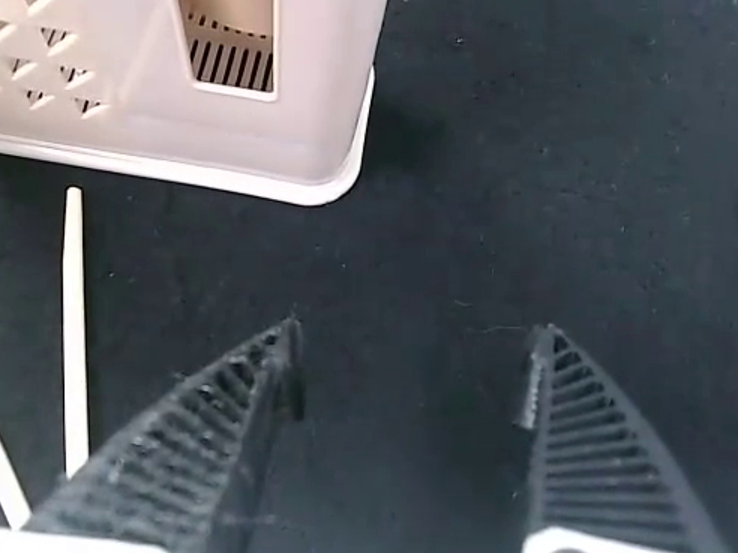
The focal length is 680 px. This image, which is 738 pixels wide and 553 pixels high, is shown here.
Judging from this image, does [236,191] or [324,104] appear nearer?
[324,104]

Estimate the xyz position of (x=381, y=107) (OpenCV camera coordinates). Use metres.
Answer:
(0.004, -0.059, 0.234)

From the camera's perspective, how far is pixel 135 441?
0.322 ft

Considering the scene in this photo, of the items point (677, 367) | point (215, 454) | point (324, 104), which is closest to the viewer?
point (215, 454)

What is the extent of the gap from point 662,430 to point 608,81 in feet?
0.401

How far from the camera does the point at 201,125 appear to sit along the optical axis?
7.50 inches

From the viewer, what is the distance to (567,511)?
3.55 inches

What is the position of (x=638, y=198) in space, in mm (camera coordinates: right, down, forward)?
(91, -26, 233)

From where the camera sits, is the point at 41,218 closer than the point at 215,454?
No

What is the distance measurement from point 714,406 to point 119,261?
187 mm

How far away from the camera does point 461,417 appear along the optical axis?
0.205m

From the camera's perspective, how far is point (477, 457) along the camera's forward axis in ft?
0.662

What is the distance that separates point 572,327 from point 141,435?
15.1 centimetres

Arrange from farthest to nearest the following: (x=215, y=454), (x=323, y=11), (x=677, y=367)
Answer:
(x=677, y=367) → (x=323, y=11) → (x=215, y=454)

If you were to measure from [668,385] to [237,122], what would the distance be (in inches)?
5.95

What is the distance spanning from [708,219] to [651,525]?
0.173m

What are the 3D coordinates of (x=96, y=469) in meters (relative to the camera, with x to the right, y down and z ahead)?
(-0.037, 0.026, 0.092)

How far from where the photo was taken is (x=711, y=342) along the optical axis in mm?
220

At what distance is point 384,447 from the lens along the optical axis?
0.655 ft

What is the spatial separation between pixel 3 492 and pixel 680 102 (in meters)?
0.250

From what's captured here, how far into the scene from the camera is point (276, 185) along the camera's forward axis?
8.61 inches

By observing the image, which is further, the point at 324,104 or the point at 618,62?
the point at 618,62

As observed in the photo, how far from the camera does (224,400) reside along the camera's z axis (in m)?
0.110
